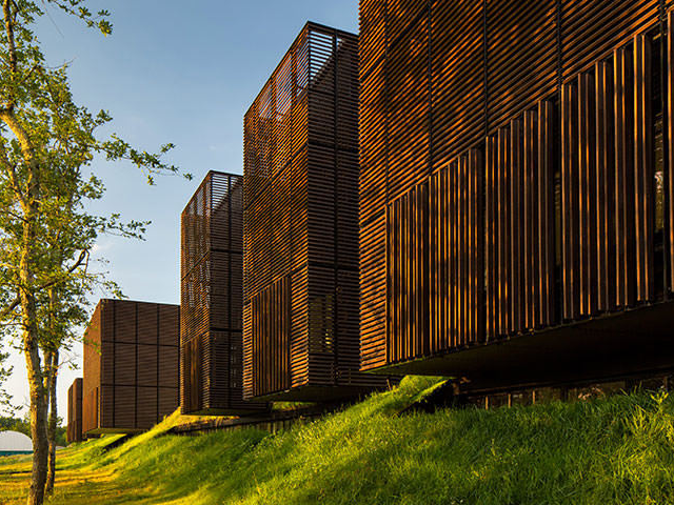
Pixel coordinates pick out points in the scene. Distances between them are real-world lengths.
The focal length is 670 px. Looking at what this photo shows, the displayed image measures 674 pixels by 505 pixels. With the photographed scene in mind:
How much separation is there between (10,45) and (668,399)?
40.0 feet

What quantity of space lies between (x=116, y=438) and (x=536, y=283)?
43889 millimetres

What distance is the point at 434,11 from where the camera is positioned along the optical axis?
10768 mm

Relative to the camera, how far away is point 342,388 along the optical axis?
15.3 m

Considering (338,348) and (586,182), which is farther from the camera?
(338,348)

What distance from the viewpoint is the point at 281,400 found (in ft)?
61.3

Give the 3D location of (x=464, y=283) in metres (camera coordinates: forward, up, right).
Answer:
(8.69, -0.40, 1.65)

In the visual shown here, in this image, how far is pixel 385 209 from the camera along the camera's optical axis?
1141 centimetres

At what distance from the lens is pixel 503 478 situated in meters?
6.51

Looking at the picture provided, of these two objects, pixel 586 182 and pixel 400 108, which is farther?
pixel 400 108

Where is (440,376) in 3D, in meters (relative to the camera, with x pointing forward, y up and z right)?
(12.10, -2.23, 1.87)

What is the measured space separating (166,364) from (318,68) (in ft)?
96.6

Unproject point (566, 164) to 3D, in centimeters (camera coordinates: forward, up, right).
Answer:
(698, 91, 237)

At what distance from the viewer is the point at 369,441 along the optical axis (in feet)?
31.5

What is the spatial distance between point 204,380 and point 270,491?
50.4ft

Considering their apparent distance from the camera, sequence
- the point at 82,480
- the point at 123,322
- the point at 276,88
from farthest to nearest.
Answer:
the point at 123,322, the point at 82,480, the point at 276,88

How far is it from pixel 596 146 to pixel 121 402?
37.0 metres

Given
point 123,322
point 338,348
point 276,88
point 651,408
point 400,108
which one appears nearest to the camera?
point 651,408

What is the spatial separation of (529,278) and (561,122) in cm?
172

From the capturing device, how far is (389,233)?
36.2ft

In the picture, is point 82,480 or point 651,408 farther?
point 82,480

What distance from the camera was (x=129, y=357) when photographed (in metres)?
39.7

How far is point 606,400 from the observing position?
7.03 metres
